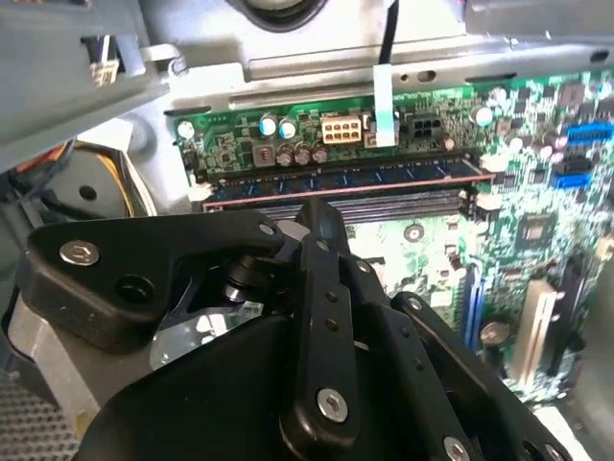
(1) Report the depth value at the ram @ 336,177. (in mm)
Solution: About 186 millimeters
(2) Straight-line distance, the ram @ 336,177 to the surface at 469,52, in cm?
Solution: About 9.3 centimeters
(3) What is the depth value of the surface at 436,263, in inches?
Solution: About 9.2 inches
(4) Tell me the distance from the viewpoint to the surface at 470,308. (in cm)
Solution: About 23.8 centimeters
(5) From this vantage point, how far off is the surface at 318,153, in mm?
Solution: About 188 millimeters
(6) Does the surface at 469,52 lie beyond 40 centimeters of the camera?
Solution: No
